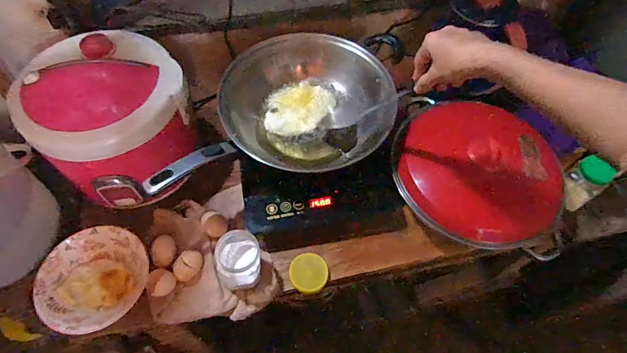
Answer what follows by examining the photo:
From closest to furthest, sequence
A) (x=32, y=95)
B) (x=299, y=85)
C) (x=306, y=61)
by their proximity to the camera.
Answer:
(x=32, y=95) < (x=306, y=61) < (x=299, y=85)

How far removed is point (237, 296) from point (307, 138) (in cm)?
32.2

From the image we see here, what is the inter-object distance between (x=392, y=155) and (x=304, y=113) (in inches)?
7.94

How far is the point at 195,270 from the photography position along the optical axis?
66.7 centimetres

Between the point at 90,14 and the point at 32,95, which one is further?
the point at 90,14

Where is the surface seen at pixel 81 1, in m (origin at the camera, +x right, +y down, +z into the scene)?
(-0.441, -0.333, 0.721)

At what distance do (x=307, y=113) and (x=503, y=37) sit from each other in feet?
1.32

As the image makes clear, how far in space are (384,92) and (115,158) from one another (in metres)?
0.50

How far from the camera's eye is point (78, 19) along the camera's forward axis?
2.387 feet

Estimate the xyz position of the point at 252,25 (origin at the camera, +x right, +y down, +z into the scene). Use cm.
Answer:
(-14.1, -34.9, 87.6)

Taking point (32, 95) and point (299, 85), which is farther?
point (299, 85)

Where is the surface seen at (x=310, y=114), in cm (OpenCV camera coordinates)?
(-0.7, -12.6, 77.7)

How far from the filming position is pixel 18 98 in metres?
0.58

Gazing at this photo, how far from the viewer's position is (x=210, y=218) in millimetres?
709

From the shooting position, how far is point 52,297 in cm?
62.7

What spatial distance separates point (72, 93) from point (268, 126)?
345mm

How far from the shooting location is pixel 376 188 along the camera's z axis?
716mm

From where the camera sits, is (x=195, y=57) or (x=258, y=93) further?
(x=195, y=57)

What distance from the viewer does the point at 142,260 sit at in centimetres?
66.4

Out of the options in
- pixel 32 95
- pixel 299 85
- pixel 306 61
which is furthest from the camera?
pixel 299 85

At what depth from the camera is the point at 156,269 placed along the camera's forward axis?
65.0 centimetres

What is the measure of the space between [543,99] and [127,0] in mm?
819

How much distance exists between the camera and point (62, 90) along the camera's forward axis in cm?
63.4
